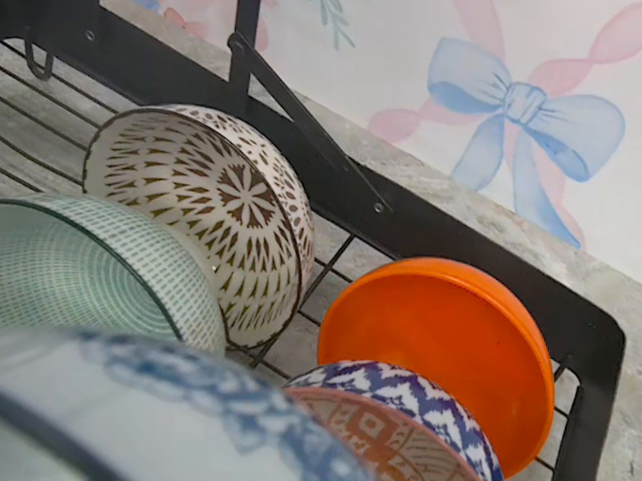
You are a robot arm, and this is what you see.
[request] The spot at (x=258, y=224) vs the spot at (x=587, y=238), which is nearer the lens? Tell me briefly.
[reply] The spot at (x=258, y=224) sits closer.
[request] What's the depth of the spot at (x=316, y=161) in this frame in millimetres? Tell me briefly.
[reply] The depth is 377 millimetres.
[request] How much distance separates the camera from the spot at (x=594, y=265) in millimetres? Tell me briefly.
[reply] Depth: 448 millimetres.
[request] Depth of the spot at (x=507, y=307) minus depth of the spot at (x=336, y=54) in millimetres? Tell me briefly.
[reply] My estimate is -238 millimetres.
